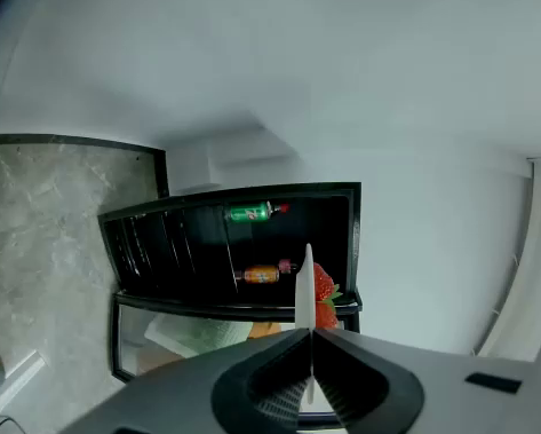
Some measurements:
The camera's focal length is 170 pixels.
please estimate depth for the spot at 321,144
0.824m
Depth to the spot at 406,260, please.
0.800m
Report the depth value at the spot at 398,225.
0.791m
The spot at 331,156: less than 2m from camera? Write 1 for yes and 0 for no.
1
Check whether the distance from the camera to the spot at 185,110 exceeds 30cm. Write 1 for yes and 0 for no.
1
